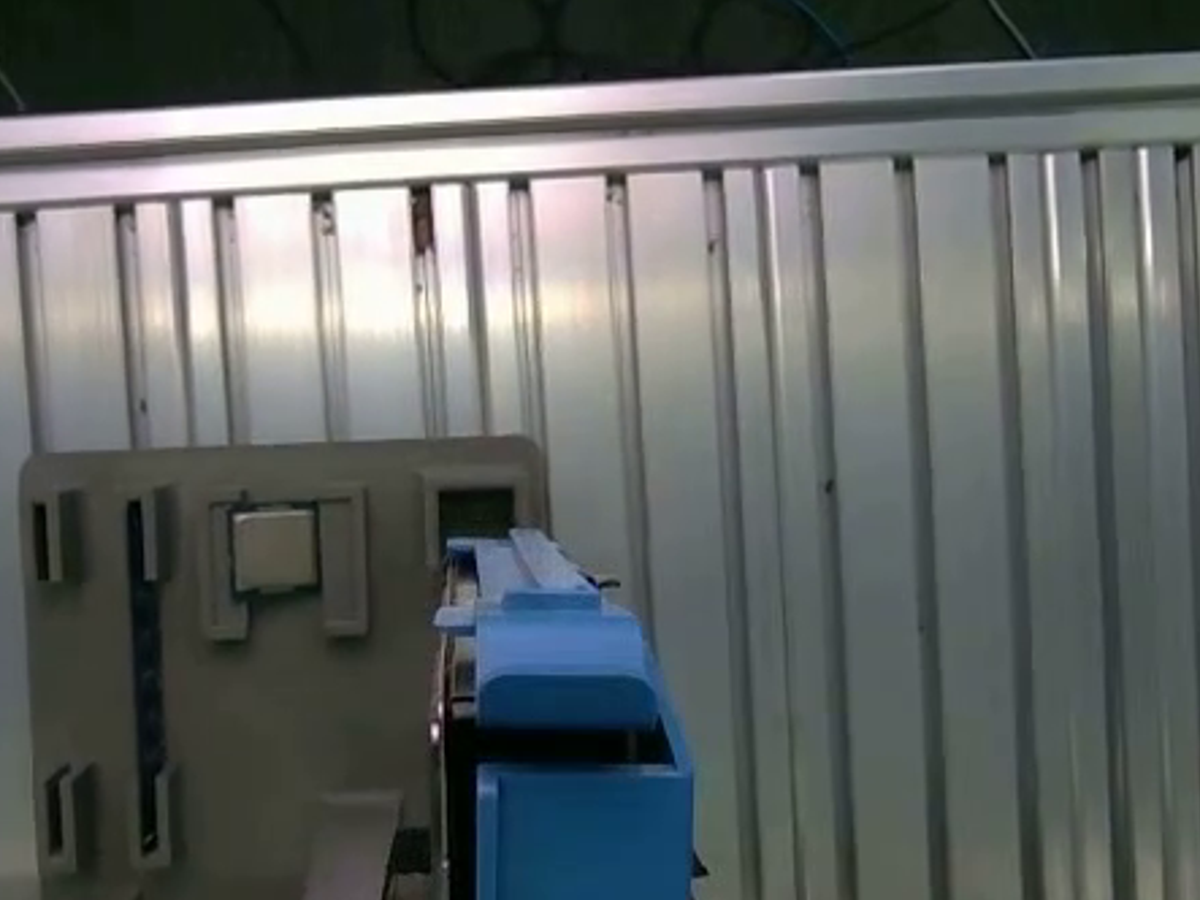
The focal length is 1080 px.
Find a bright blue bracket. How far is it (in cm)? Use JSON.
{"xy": [581, 844], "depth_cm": 10.5}
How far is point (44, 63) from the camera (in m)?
1.25
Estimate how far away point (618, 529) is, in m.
0.44
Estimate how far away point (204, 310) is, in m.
0.44
